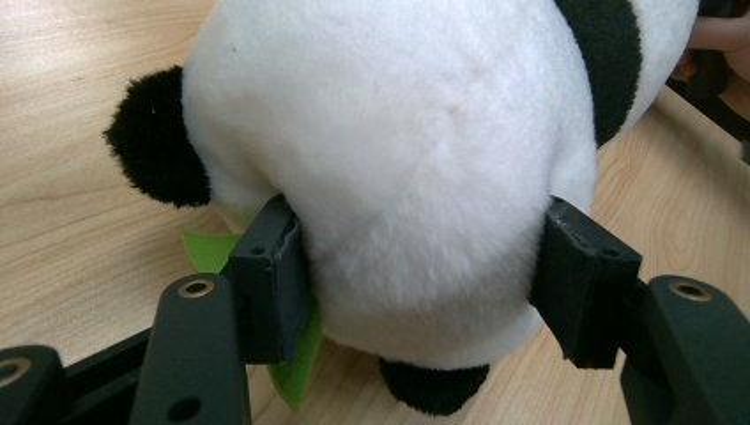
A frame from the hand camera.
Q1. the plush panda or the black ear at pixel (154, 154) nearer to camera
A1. plush panda

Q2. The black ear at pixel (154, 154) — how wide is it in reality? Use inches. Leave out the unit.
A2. 0.8

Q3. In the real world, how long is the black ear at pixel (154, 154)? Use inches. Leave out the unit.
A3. 1.4

